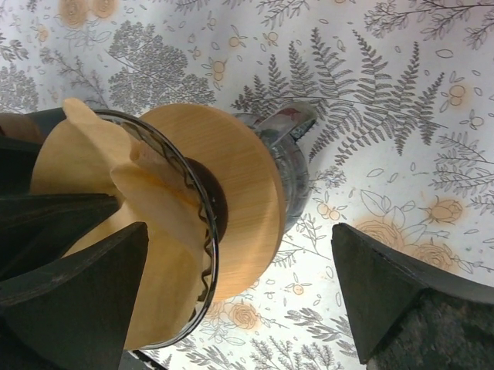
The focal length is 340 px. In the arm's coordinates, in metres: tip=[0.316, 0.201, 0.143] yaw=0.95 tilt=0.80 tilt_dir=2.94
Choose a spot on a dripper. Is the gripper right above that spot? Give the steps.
Dripper: pixel (251, 177)
Spot straight below the gripper: (262, 214)
Gap right in the picture ≈ -0.006 m
Gap up in the picture ≈ 0.019 m
Picture right, in the arm's axes = (cos(yaw), sin(yaw)) = (cos(0.95), sin(0.95)) = (0.582, 0.813)
Picture up, in the arm's axes = (-sin(yaw), cos(yaw)) = (-0.813, 0.582)
Move = gap right × picture right + gap up × picture up = -0.006 × (0.582, 0.813) + 0.019 × (-0.813, 0.582) = (-0.019, 0.006) m
New position = tip + move = (0.316, 0.201) + (-0.019, 0.006) = (0.297, 0.207) m
Length of the move = √((-0.019)² + 0.006²) = 0.01992 m
Lined up (within 0.02 m)? 0.01992 < 0.02, so yes
